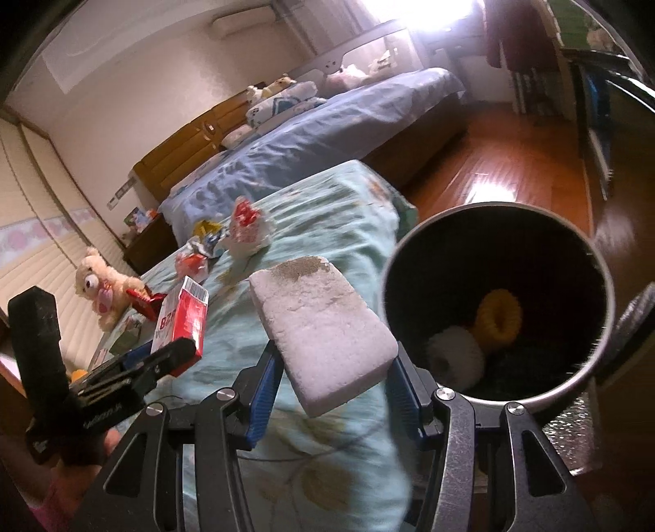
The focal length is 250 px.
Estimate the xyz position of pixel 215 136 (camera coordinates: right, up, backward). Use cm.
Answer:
(-123.9, 153.4, -214.0)

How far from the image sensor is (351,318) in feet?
0.37

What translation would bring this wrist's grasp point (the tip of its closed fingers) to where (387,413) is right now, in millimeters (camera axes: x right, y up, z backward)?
(31, -43, -5)

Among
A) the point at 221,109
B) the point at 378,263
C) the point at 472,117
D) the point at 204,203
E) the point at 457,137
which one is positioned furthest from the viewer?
the point at 221,109

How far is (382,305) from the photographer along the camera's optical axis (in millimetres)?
189

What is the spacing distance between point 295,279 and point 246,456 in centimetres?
12.5

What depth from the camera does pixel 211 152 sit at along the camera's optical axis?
2.16 metres

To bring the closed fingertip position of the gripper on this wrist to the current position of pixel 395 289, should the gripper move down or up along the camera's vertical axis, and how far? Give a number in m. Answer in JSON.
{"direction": "up", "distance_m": 0.029}

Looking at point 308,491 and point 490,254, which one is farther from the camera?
point 490,254

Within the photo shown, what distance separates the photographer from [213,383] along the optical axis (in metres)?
0.19

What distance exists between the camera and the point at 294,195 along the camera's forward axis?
0.39m

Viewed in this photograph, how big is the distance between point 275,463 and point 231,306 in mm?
174

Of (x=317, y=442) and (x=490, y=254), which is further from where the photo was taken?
(x=490, y=254)

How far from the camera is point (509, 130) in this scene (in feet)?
3.96

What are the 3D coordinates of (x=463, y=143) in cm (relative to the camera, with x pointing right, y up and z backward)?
(83.9, 88.3, -129.1)

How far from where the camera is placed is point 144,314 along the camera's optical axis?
334 mm

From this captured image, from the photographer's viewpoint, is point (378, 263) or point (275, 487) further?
point (378, 263)

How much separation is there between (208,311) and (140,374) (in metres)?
0.16

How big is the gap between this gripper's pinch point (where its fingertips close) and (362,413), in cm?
4.3

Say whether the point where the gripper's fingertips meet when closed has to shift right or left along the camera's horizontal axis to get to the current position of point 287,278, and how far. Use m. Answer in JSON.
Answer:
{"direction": "left", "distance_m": 0.024}

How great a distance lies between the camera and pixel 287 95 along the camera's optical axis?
4.856ft

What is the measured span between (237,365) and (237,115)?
2942mm

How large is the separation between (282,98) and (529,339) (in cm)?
199.0

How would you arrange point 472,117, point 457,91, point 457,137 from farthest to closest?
point 472,117 → point 457,137 → point 457,91

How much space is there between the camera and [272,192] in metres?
0.67

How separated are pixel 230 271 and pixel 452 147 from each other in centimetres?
155.7

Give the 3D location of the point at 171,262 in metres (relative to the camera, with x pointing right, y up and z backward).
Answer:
(-0.396, 0.046, -0.528)
